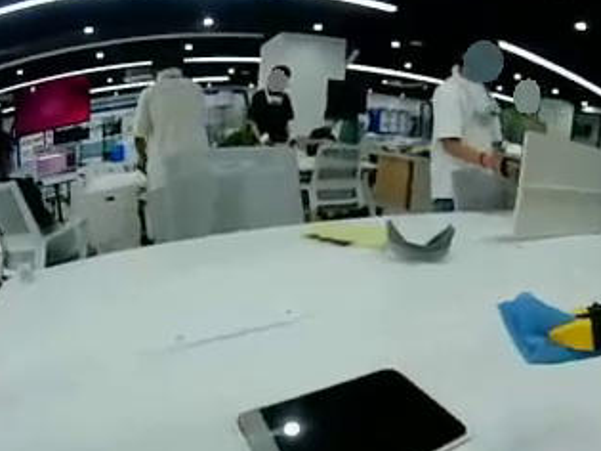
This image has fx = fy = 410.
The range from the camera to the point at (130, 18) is 4.74 m.
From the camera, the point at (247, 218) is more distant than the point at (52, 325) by 0.65 m.
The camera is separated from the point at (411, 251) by 0.99 m.
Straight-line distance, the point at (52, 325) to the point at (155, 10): 5.30 m.
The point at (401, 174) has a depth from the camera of 4.83 m.
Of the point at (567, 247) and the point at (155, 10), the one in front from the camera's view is the point at (567, 247).
